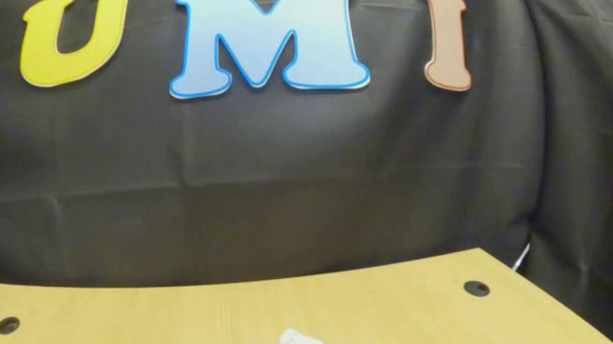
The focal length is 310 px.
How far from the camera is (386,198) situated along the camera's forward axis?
0.723 metres

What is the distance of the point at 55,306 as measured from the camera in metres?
0.385

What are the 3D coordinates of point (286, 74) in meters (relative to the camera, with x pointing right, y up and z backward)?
(-0.039, 0.243, -0.626)

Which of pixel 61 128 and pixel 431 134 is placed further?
pixel 431 134

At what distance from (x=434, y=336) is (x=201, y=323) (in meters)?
0.391

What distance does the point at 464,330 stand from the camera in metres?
0.395

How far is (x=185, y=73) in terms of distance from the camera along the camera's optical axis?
0.570 metres

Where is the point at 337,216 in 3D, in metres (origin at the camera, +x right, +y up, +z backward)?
(0.074, -0.117, -0.694)

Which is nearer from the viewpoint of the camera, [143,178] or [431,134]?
[143,178]

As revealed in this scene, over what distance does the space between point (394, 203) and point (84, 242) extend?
2.499 ft

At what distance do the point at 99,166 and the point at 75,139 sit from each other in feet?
0.312

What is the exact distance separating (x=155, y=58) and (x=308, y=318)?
657 mm

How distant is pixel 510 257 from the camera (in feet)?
2.984

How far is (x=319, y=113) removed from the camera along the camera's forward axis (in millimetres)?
654

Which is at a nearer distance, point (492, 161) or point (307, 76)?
point (307, 76)

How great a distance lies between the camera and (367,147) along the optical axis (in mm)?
692

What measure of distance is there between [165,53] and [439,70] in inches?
26.04

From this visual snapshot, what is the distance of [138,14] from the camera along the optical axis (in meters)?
0.519

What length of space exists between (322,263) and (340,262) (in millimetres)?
47

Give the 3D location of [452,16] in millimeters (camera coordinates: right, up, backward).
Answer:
(424, 535, -692)

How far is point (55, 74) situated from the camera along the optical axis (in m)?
0.478
